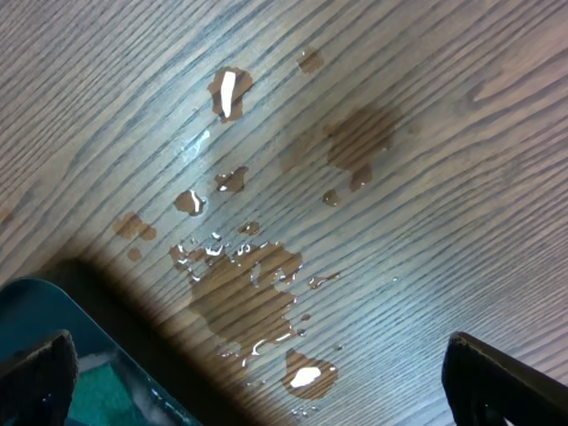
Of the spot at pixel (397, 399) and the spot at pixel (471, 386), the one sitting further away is the spot at pixel (397, 399).
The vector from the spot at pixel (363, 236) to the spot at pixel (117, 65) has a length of 17.7 cm.
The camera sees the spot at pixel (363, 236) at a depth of 24.2 cm.
